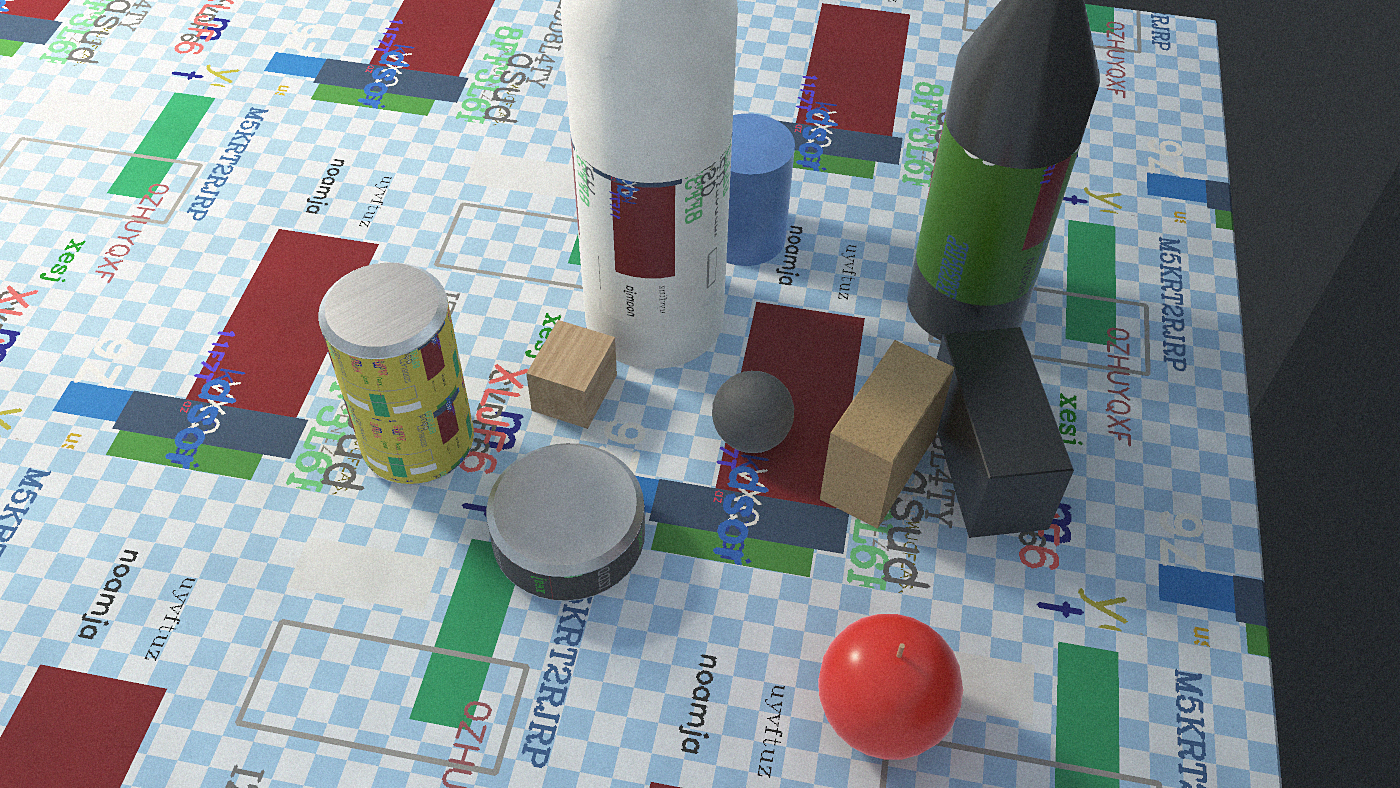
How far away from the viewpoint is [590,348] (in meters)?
0.767

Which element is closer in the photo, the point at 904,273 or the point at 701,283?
the point at 701,283

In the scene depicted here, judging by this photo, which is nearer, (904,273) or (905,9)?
(904,273)

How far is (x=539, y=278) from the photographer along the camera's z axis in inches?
33.46

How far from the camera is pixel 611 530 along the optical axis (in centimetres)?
69.2

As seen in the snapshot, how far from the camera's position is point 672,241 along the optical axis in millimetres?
719

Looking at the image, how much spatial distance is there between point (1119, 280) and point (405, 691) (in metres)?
0.518

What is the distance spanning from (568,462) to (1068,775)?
30.6cm

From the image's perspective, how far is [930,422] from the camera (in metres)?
0.736

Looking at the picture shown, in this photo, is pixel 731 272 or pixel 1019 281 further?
pixel 731 272

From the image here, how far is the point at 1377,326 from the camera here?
3.628 feet

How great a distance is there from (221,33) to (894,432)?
2.079ft

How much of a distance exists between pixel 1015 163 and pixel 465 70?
459mm

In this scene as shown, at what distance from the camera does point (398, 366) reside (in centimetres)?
66.3

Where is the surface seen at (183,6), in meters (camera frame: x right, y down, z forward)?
(-0.403, -0.303, 1.020)

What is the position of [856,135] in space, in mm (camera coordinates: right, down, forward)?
(113, -186, 940)

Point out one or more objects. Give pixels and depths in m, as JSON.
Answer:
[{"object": "cylinder", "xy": [758, 189], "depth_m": 0.806}, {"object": "can", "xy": [399, 371], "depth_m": 0.666}]

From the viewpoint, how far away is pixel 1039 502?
2.337 ft
